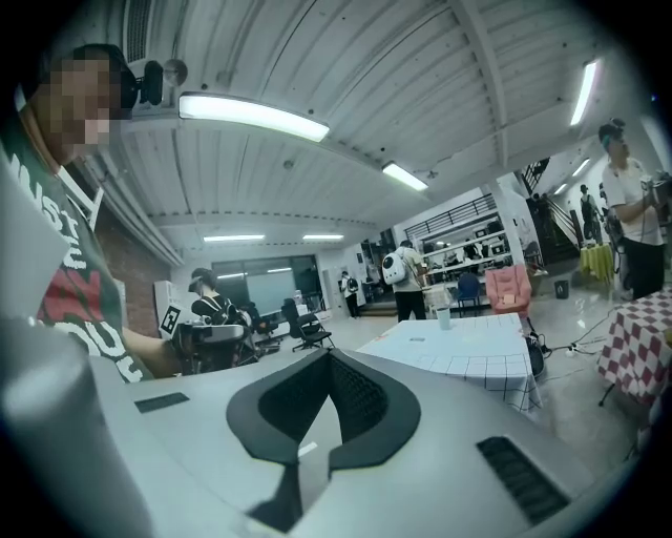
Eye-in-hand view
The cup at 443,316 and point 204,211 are 3.5 m apart.
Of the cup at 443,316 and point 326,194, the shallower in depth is the cup at 443,316.
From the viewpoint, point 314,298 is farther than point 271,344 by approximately 1.8 m.
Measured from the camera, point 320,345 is 3.1 m away.
